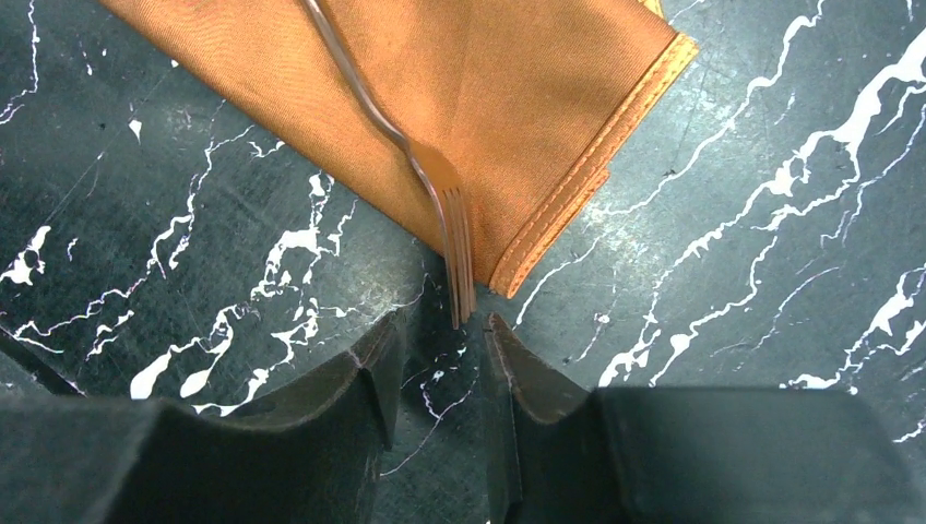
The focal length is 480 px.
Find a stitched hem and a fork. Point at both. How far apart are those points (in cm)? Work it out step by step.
Stitched hem: at (586, 177), depth ~ 14.6 cm
Fork: at (435, 171), depth ~ 14.8 cm
Gap in the image plane ~ 4.7 cm
Depth gap = 14.8 - 14.6 = 0.2 cm
Total distance = sqrt(gap in the image plane**2 + depth gap**2) = sqrt(4.7**2 + 0.2**2) = 4.7 cm
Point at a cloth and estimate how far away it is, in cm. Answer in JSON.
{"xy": [519, 82], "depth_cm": 15.0}
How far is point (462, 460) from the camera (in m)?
0.188
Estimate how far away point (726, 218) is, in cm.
17.4
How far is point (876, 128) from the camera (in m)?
0.169
